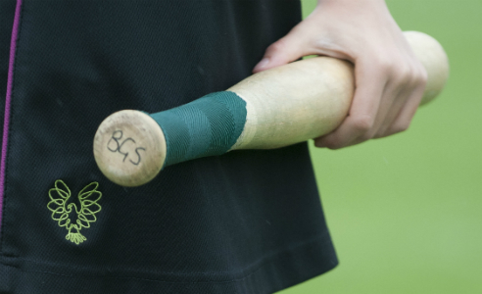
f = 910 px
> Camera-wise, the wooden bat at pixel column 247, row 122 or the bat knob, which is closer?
The bat knob
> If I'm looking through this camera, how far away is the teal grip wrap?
~25.7 inches
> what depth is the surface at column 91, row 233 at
~28.4 inches
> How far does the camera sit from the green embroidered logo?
~28.3 inches
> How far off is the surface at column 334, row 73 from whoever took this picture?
~31.3 inches
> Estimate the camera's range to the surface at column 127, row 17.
~28.1 inches
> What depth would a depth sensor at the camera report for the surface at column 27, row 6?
~27.6 inches
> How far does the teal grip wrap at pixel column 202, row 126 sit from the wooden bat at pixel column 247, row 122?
~2.2 inches
